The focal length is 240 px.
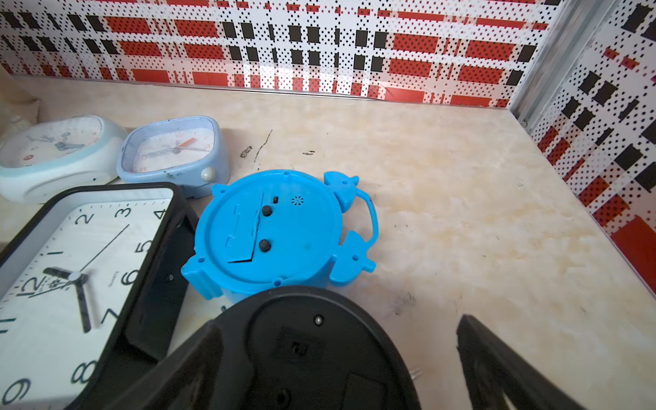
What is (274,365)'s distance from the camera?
0.382ft

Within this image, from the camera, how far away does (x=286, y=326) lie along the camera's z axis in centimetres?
12.7

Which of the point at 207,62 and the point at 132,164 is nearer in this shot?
the point at 132,164

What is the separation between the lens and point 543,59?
362 millimetres

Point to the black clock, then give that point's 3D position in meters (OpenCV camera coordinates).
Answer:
(64, 266), at (-0.179, 0.039, 0.170)

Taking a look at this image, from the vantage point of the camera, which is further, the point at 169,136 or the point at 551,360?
the point at 169,136

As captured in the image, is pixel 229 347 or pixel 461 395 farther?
pixel 461 395

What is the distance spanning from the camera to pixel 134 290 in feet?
0.479

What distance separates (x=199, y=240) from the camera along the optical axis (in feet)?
0.551

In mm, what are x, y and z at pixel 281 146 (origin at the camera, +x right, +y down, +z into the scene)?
(-59, -71, 310)

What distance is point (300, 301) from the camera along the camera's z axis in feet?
0.443

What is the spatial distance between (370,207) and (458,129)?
24.1 cm

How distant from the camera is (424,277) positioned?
199 mm

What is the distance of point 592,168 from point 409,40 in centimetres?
31.0

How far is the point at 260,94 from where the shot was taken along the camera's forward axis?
40.5cm

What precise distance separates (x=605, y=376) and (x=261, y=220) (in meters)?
0.256

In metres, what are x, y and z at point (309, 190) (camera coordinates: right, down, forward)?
(-0.016, -0.012, 0.206)
